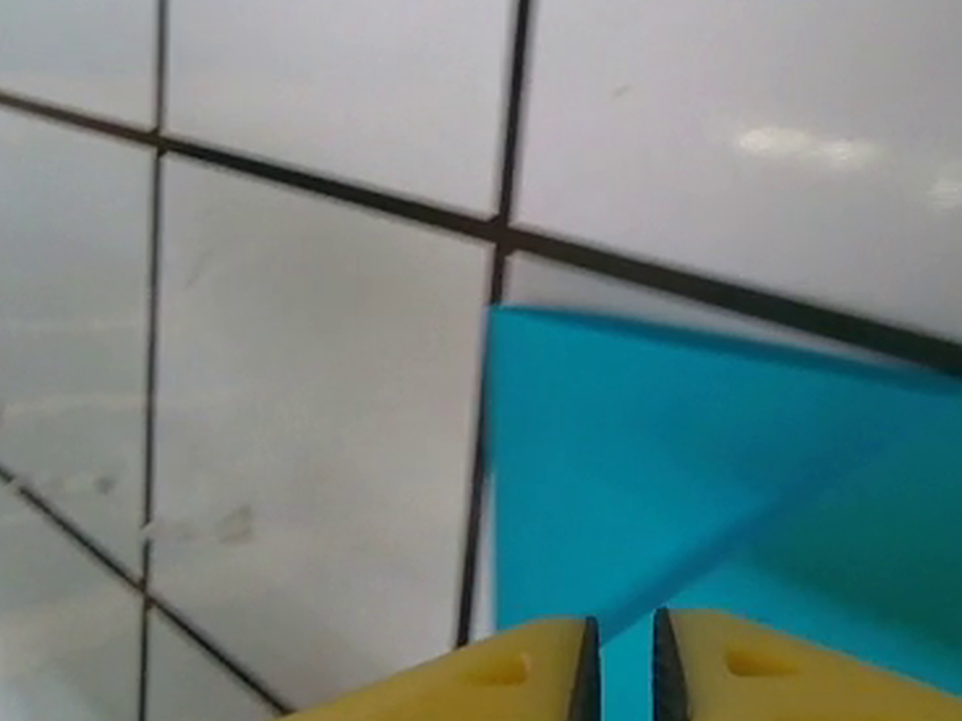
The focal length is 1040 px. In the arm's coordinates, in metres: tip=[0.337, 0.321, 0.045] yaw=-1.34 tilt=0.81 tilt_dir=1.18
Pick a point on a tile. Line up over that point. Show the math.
Tile: at (320, 320)
Spot straight below the gripper: (797, 583)
Gap right in the picture ≈ -0.092 m
Gap up in the picture ≈ 0.027 m
Picture right, in the arm's axes = (cos(yaw), sin(yaw)) = (cos(-1.34), sin(-1.34)) = (0.229, -0.973)
Picture up, in the arm's axes = (-sin(yaw), cos(yaw)) = (0.973, 0.229)
Move = gap right × picture right + gap up × picture up = -0.092 × (0.229, -0.973) + 0.027 × (0.973, 0.229) = (0.005, 0.096) m
Goal = tip + move = (0.337, 0.321) + (0.005, 0.096) = (0.342, 0.417) m
Length of the move = √(0.005² + 0.096²) = 0.096 m
Lined up before moving (within 0.02 m)? 0.096 ≥ 0.02, so no
